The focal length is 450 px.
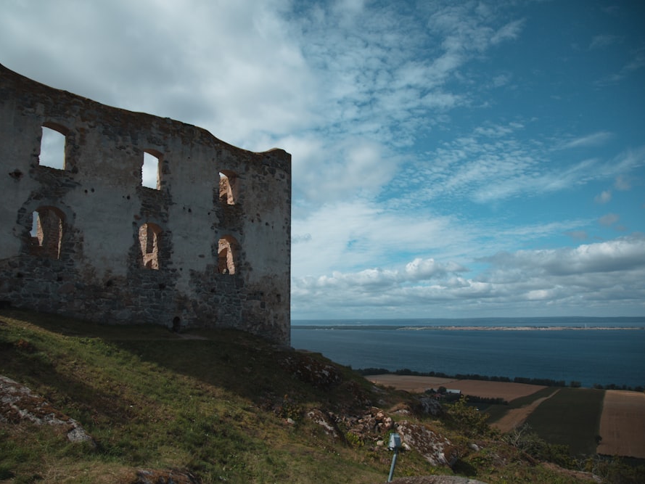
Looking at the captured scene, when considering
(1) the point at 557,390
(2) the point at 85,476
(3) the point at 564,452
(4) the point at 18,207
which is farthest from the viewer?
(1) the point at 557,390

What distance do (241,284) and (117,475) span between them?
44.5 ft

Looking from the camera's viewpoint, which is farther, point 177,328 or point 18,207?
point 177,328

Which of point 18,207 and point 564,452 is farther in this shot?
point 564,452

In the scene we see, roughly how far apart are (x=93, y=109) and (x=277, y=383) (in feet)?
38.8

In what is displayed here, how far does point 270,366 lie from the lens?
1611 centimetres

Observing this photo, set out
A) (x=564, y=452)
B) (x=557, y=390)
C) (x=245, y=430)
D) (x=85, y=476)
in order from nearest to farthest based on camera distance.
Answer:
(x=85, y=476), (x=245, y=430), (x=564, y=452), (x=557, y=390)

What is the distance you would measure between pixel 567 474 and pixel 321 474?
1108 centimetres

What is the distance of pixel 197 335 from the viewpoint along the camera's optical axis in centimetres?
1741

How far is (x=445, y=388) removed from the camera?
6499 centimetres

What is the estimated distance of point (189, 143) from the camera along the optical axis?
62.3 feet

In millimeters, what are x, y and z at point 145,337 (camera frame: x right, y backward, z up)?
(-5959, -15100, -3221)

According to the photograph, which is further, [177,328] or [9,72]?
[177,328]

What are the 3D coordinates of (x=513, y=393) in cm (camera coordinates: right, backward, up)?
(2809, -6788, -2237)

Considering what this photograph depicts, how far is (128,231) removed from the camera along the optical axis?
16.8 meters

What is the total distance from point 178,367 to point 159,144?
30.4 ft

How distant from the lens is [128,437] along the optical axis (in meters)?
8.69

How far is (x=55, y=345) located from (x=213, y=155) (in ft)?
35.5

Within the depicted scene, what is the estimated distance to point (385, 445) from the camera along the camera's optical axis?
1340 centimetres

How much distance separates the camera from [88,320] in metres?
15.4

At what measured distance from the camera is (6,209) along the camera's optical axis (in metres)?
14.2

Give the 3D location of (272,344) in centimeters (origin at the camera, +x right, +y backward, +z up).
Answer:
(-217, -1957, -442)

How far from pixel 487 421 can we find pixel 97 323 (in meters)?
41.7
